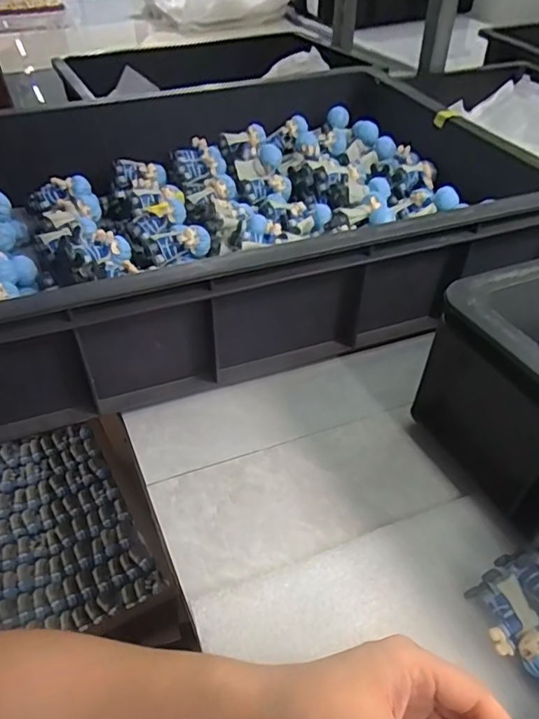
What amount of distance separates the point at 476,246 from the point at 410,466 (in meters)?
0.21

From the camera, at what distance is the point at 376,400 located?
0.47 metres

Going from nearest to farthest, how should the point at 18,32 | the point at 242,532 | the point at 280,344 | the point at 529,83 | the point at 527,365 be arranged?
the point at 527,365, the point at 242,532, the point at 280,344, the point at 529,83, the point at 18,32

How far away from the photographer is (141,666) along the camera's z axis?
25.2 centimetres

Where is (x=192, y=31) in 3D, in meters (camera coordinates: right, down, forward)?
(-0.222, -0.884, 1.670)

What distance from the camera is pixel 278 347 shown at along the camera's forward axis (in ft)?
1.61

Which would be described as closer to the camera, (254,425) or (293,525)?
(293,525)

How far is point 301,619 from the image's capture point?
30.8cm

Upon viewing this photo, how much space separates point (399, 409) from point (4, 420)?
1.077ft

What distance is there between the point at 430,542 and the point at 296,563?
95 mm

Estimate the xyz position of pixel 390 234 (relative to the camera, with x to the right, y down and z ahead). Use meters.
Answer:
(0.095, -0.092, 0.450)

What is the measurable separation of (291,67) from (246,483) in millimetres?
664

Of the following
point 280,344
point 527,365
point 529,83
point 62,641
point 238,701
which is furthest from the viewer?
point 529,83

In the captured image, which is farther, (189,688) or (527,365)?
(527,365)

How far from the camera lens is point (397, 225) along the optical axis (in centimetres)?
45.2

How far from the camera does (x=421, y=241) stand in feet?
1.53

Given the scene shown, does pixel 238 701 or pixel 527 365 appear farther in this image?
pixel 527 365

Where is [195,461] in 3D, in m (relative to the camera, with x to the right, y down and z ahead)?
(-0.059, 0.084, 0.414)

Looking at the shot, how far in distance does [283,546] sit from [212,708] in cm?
13.7

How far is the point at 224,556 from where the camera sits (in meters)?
0.35

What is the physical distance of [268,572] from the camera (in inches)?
13.10

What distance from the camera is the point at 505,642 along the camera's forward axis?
288mm

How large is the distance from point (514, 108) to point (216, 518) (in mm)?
852
